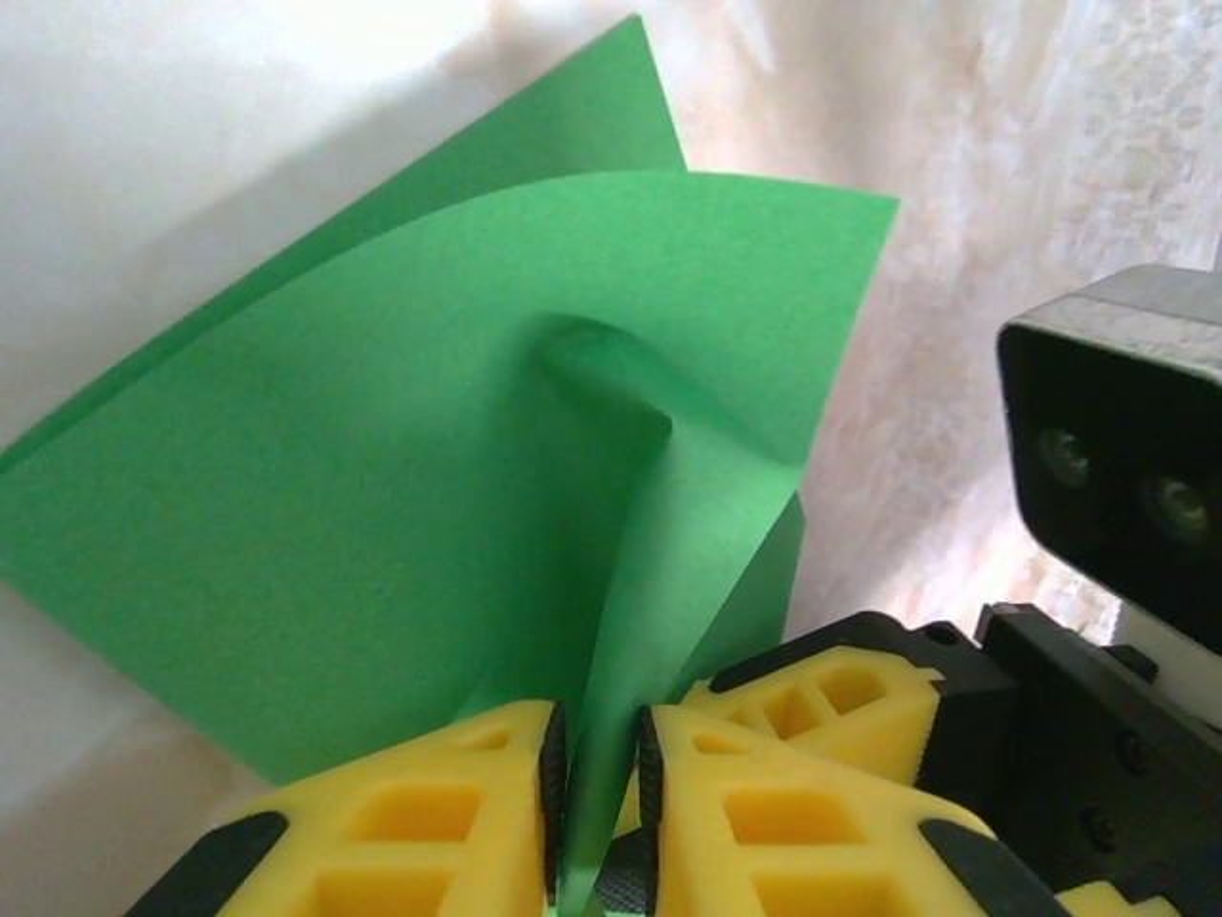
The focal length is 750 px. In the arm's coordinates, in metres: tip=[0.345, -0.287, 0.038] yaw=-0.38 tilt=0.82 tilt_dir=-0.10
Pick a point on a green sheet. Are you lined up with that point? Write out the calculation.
Green sheet: at (472, 459)
Going straight down, the gripper lands at: (604, 739)
Error right in the picture ~ -0.011 m
Error up in the picture ~ 0.036 m
Picture right, in the arm's axes = (cos(yaw), sin(yaw)) = (cos(-0.38), sin(-0.38)) = (0.929, -0.371)
Picture up, in the arm's axes = (-sin(yaw), cos(yaw)) = (0.371, 0.929)
Move = error right * picture right + error up * picture up = -0.011 * (0.929, -0.371) + 0.036 * (0.371, 0.929) = (0.003, 0.038) m
Goal = tip + move = (0.345, -0.287) + (0.003, 0.038) = (0.348, -0.249) m
Length of the move = sqrt(0.003**2 + 0.038**2) = 0.038 m
Lined up (within 0.02 m)? 0.038 >= 0.02, so no
